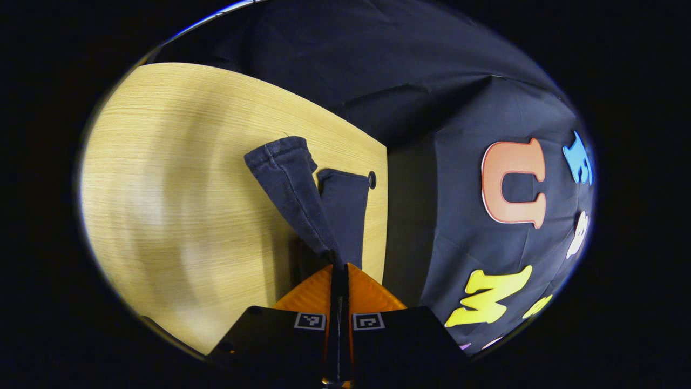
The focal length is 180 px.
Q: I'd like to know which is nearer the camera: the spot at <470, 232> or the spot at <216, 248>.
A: the spot at <216, 248>
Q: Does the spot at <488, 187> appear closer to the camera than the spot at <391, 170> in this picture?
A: yes
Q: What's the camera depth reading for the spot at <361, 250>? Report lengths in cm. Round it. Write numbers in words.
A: forty-two centimetres
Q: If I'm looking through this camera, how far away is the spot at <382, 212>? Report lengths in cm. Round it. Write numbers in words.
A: fifty-five centimetres
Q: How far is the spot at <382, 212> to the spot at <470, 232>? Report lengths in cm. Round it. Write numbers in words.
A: twenty-nine centimetres
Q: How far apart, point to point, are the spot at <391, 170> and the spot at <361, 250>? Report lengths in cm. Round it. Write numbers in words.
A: thirty-three centimetres
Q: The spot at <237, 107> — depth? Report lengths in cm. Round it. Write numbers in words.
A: sixteen centimetres
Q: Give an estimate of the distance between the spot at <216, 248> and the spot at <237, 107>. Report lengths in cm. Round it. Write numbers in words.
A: twenty centimetres
